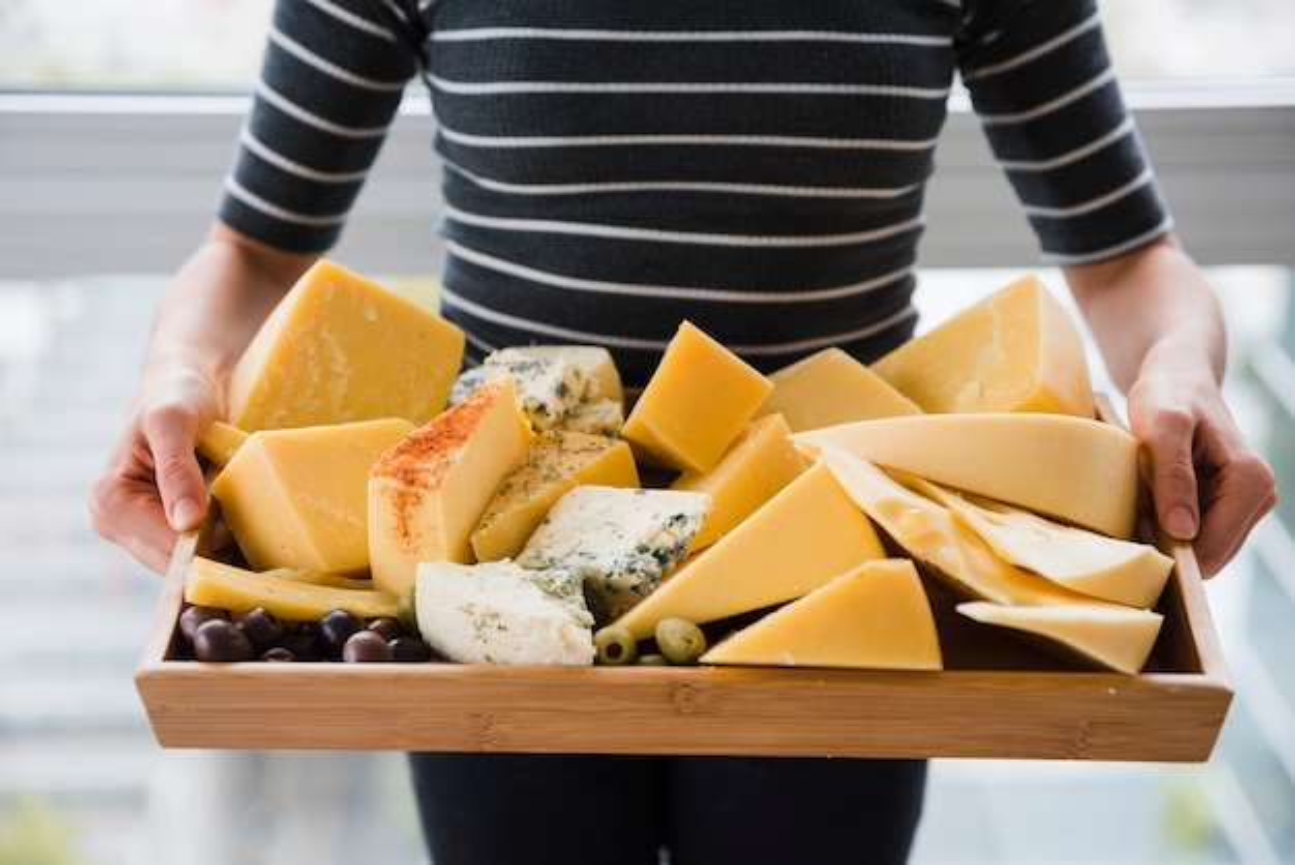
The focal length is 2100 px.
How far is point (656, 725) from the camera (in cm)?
92.4
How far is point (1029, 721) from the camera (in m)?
0.922
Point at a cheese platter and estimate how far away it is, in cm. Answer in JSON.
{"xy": [681, 576], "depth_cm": 95.8}
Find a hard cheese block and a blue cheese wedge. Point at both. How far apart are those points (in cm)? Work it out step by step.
Hard cheese block: pixel (1008, 462), depth ≈ 99.6 cm
Blue cheese wedge: pixel (617, 541), depth ≈ 97.2 cm
Offset in the image plane ≈ 18.9 cm
Depth offset = 99.6 - 97.2 = 2.4 cm
Distance = √(offset in the image plane² + depth offset²) = √(18.9² + 2.4²) = 19.1 cm
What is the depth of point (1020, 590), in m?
0.948
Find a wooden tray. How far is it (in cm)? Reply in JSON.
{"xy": [714, 702], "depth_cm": 92.1}
